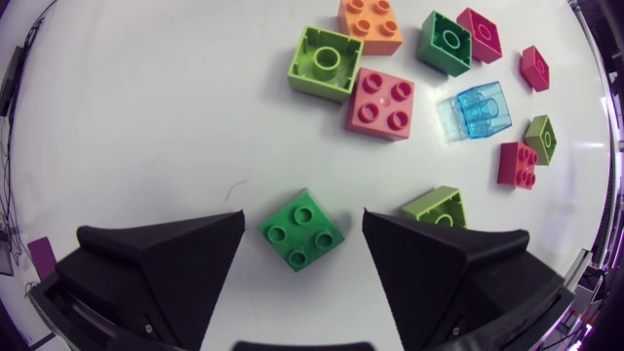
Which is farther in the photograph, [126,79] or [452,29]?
[126,79]

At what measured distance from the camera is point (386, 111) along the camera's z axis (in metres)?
0.103

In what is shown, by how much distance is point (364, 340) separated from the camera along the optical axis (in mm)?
121

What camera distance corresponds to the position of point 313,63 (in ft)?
0.336

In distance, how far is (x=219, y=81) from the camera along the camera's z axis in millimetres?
124

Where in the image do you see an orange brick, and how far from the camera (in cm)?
(371, 22), 10.3 cm

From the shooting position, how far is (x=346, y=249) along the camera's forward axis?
12.2 centimetres

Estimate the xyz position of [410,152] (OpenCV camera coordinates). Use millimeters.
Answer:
(64, -4, 121)

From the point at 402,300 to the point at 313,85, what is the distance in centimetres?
10.2

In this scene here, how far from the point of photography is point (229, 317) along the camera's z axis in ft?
0.406

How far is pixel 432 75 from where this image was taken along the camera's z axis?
0.120 metres

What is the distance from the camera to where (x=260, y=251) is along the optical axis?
123 mm

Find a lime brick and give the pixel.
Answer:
(436, 206)

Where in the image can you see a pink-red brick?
(379, 102)

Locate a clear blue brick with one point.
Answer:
(479,110)

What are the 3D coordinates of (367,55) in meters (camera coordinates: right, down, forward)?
(0.039, -0.064, 0.121)

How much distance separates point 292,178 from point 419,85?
9.9 centimetres

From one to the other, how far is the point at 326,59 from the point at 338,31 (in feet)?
0.106

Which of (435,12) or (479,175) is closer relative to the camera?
(435,12)

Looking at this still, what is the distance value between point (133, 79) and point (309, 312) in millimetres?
213

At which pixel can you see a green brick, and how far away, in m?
[301,231], 0.110 m
